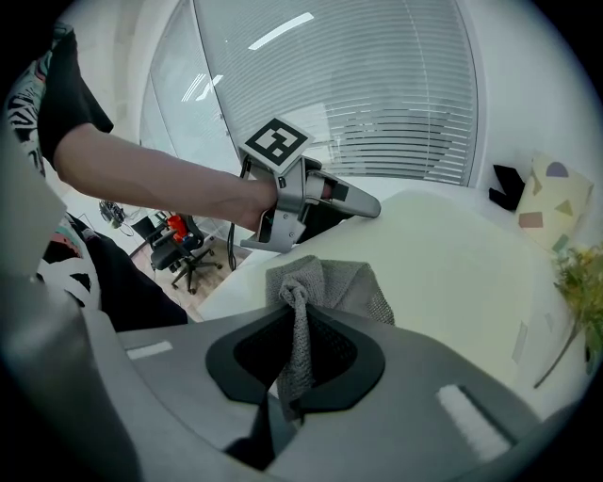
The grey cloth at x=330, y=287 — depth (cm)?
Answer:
12.2 cm
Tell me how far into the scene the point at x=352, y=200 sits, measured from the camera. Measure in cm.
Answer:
16.0 cm
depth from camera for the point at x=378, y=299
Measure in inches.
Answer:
4.5 in
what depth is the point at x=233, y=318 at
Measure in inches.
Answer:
2.9 in
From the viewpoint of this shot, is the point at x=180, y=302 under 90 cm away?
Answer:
No
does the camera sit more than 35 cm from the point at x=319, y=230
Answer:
No
